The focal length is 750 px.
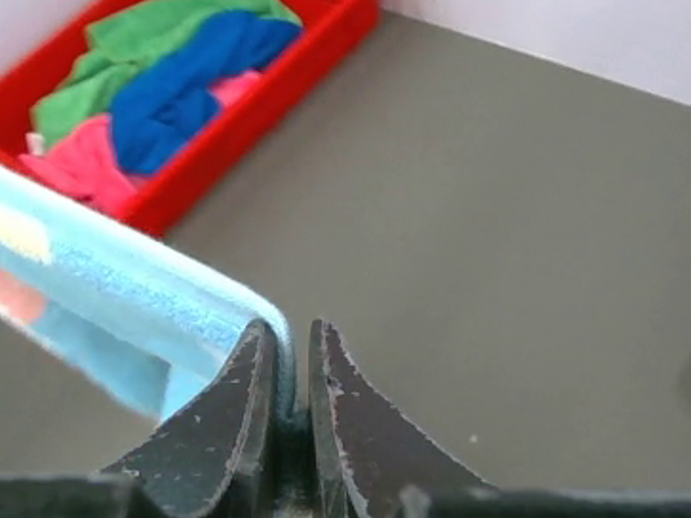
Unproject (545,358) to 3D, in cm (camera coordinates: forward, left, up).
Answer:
(61.4, -16.1, -8.1)

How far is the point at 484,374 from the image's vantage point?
61.5 cm

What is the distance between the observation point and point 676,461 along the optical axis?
0.553m

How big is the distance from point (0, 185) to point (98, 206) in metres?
0.574

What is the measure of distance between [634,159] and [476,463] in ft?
1.089

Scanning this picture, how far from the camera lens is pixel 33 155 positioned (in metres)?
0.806

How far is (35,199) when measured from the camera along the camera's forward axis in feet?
0.612

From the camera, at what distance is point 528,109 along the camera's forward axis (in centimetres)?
76.7

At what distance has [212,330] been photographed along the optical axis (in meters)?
0.161

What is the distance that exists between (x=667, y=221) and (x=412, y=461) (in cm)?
65.0

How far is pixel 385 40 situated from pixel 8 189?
725 millimetres

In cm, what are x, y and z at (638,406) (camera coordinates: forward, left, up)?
(58.0, -22.3, -11.2)

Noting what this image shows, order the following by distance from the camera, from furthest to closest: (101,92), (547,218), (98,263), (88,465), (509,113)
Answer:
(101,92) > (509,113) > (547,218) > (88,465) > (98,263)

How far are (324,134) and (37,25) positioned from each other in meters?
0.377

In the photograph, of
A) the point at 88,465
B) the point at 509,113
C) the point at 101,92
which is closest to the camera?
the point at 88,465

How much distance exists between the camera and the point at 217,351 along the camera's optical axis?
0.533 ft

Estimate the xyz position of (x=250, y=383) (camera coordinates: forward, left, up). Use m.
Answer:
(0.105, 0.014, -0.018)

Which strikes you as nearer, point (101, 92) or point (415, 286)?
point (415, 286)

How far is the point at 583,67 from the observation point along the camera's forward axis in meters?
0.778

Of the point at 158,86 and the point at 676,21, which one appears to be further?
the point at 158,86

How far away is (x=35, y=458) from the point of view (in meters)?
0.641

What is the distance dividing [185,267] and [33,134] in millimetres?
779
